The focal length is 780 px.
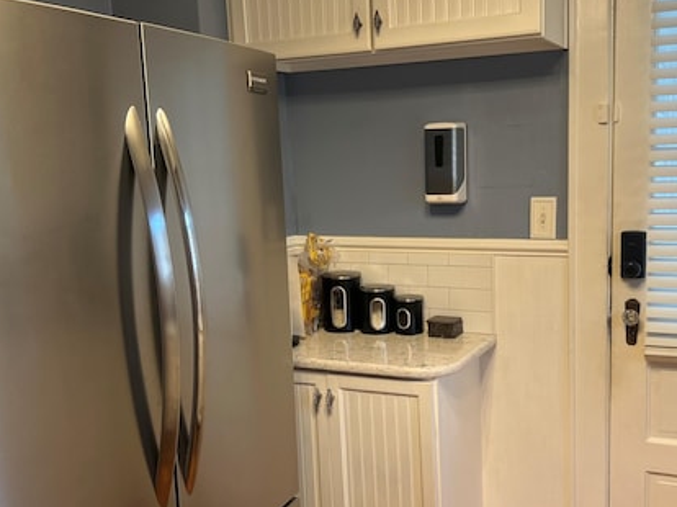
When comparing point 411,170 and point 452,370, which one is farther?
point 411,170

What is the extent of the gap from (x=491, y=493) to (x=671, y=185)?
43.6 inches

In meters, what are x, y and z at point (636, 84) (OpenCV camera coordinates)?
(0.82, -0.46, 2.11)

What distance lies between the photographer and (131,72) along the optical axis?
4.49ft

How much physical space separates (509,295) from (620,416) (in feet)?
1.58

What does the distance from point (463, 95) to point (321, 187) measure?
576mm

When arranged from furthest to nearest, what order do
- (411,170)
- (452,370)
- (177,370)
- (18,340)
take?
(411,170) > (452,370) > (177,370) > (18,340)

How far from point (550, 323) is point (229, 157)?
1.18m

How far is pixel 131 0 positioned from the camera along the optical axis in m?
2.36

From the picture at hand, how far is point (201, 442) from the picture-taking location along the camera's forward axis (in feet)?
4.99

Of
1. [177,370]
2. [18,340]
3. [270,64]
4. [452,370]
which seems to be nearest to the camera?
[18,340]

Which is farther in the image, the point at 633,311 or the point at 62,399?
the point at 633,311

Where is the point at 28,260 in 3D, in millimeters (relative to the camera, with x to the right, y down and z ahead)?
(-464, 12, 1193)

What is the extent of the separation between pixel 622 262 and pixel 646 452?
0.57 meters

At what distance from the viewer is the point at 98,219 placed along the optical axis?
51.3 inches

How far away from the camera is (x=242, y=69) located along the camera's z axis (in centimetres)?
164

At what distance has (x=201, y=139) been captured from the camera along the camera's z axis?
5.03 feet

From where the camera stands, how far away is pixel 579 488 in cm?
232

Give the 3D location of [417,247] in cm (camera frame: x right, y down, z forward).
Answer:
(25, -2, 248)

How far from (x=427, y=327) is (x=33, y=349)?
4.66 ft

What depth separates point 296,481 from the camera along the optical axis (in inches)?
73.8

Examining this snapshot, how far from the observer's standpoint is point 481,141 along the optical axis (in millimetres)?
2357

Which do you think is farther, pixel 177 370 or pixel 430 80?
pixel 430 80
